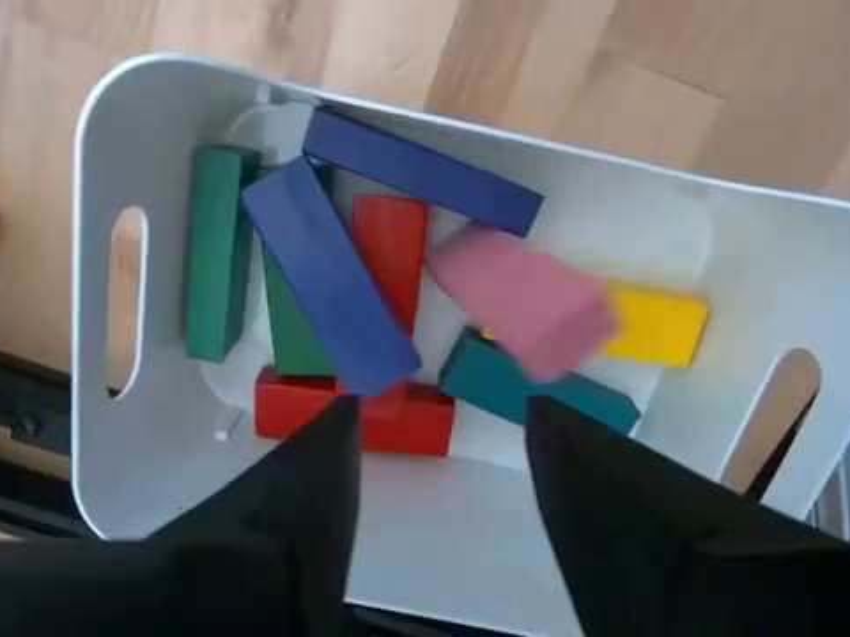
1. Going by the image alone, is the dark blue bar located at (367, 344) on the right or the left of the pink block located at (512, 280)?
left
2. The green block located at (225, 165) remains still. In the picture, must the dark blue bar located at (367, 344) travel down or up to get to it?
up
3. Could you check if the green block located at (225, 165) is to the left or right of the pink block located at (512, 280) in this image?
left
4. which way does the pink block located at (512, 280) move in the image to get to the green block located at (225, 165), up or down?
up
